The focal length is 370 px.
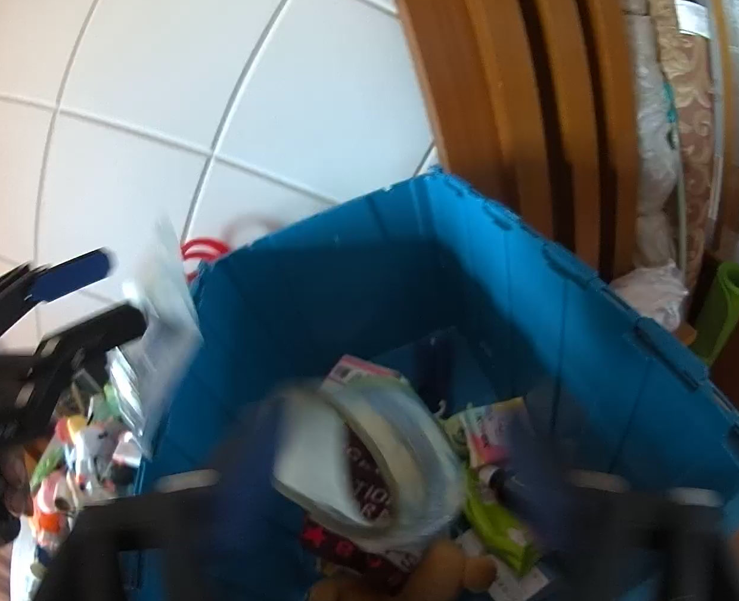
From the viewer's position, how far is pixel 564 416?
32.6 centimetres

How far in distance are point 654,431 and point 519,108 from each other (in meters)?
0.595

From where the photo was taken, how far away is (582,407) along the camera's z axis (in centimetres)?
28.6

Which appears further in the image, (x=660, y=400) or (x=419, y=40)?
(x=419, y=40)

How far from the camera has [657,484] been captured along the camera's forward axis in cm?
18.5

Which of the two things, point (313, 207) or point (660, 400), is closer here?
point (660, 400)

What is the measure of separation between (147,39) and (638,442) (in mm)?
948

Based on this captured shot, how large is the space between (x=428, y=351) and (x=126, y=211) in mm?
710

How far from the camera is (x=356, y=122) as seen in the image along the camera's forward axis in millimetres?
686

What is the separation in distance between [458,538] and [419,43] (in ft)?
2.433

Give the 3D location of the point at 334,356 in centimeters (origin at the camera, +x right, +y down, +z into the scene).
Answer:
(-6.5, 10.3, 67.3)

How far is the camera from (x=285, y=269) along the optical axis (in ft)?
1.895

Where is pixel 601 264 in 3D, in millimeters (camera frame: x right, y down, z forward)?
(606, -99, 829)

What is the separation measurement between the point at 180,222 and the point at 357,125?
1.406 feet

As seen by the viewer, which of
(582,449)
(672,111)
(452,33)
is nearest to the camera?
(582,449)

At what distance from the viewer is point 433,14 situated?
49.1 centimetres

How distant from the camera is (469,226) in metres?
0.445

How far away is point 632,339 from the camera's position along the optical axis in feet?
0.664

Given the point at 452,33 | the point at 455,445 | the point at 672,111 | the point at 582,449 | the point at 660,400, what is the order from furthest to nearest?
the point at 672,111
the point at 452,33
the point at 455,445
the point at 582,449
the point at 660,400

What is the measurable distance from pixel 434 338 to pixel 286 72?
588 mm

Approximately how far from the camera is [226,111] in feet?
2.038

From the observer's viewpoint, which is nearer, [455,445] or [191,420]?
[191,420]

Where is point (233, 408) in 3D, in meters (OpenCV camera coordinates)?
(-0.169, 0.132, 0.422)
